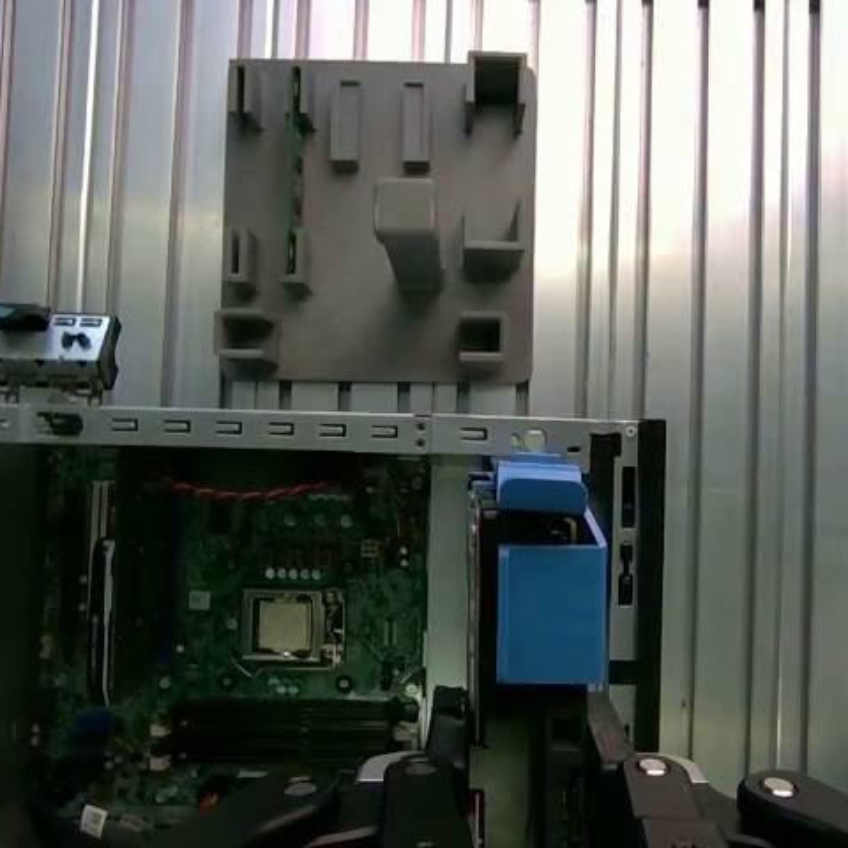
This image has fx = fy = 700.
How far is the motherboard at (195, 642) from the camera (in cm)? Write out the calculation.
Actual size ≈ 24.1 cm
Edges: (41, 640), (423, 647)
Apparent size = √((423 − 41)² + (647 − 640)²) = 382 px
Distance from the camera = focal length × actual size / apparent size = 700 × 24.1 / 382 = 44.2 cm
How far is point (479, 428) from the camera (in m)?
0.30
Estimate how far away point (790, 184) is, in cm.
48.5
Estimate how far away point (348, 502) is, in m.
0.45
